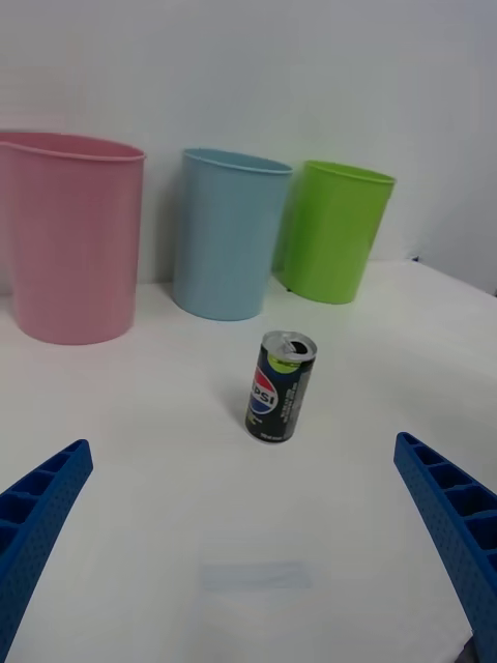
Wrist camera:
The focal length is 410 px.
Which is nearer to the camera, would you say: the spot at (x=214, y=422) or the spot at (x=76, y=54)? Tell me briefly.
It looks like the spot at (x=214, y=422) is nearer.

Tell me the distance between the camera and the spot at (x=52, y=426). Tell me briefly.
Somewhere near 385 mm.

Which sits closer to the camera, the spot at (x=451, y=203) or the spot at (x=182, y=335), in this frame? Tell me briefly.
The spot at (x=182, y=335) is the nearer one.

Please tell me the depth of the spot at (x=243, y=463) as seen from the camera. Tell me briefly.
It's about 380 mm away.

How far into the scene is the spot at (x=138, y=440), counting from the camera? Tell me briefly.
It's about 386 mm away.

